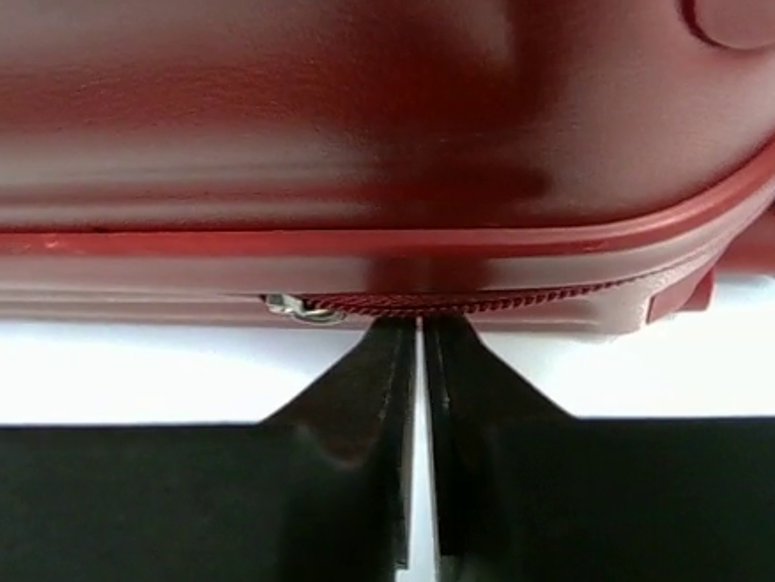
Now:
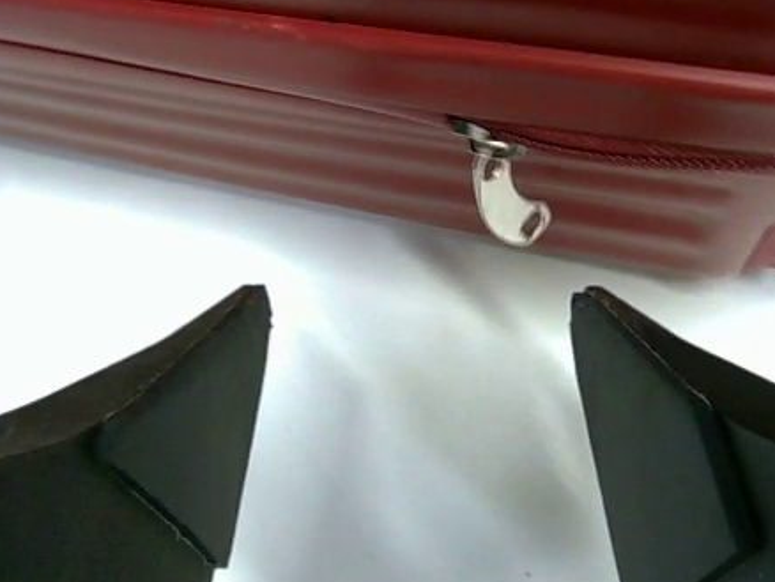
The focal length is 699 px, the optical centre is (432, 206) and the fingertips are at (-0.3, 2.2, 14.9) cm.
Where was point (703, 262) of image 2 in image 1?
[605, 328]
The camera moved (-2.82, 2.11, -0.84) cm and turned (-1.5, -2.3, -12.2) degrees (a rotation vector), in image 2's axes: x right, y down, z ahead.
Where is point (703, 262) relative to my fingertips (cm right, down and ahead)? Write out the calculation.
Same point in image 1: (605, 328)
Lens distortion: small
Corrected for the turn = (605, 328) rotated by (1.5, 2.3, 12.2) degrees = (606, 347)
Disparity in x = 606 − 703 = -97 px
Pixels from centre = 606 − 432 = 174 px
Depth = (focal length × move right − pixels from centre × move ahead) ÷ disparity = (699 × (-2.82) − 174 × (-0.84)) ÷ (-97) = (-1971.18 − (-146.16)) ÷ (-97) = -1825.02 ÷ (-97) = 18.8 cm
Right of the camera = (x − centre x) × depth ÷ focal length = (703 − 432) × 18.8 ÷ 699 = 7.3 cm
Down from the camera = (y − centre y) × depth ÷ focal length = (262 − 206) × 18.8 ÷ 699 = 1.5 cm
Offset = (right, down, depth) − fingertips = (7.3, 1.5, 18.8) − (-0.3, 2.2, 14.9) = (7.6, -0.7, 3.9) cm
Would the fingertips close on that exact spot? no
